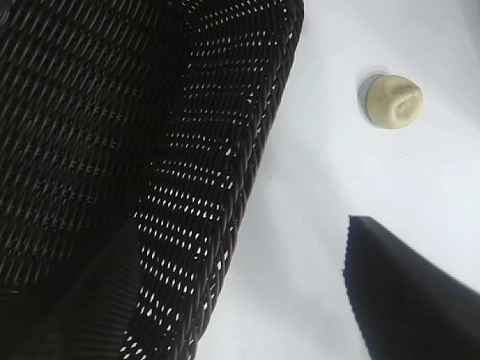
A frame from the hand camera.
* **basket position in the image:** [97, 121]
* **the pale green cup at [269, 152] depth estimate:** not visible
